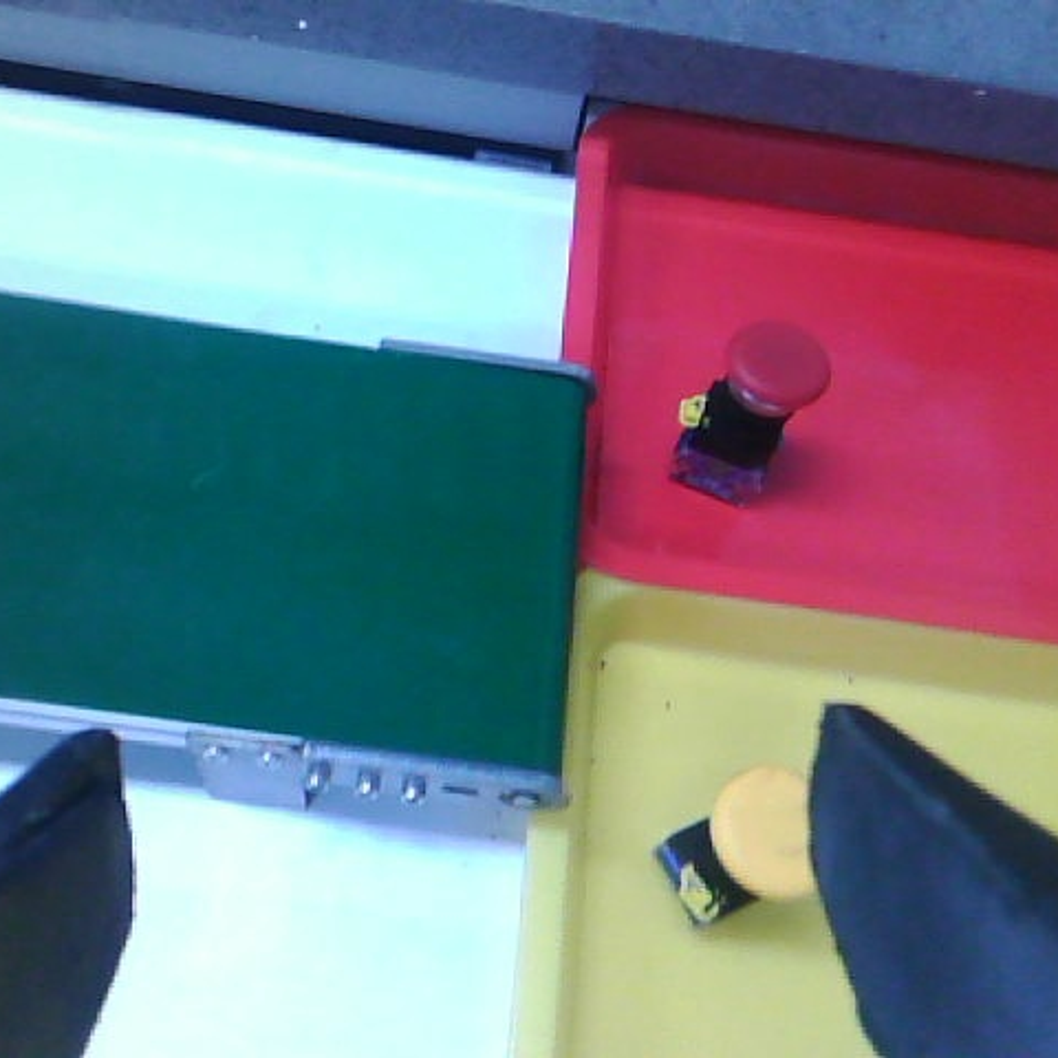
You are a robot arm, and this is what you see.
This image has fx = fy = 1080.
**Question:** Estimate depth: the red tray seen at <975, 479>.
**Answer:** Around 18.2 inches.

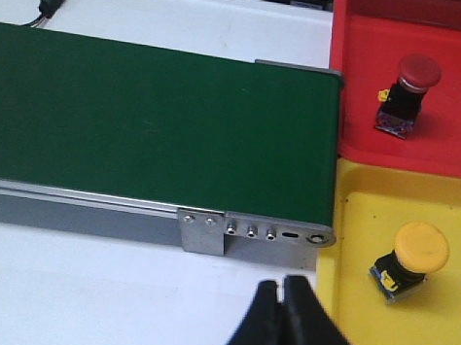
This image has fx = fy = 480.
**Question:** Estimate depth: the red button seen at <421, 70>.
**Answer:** Around 16.3 inches.

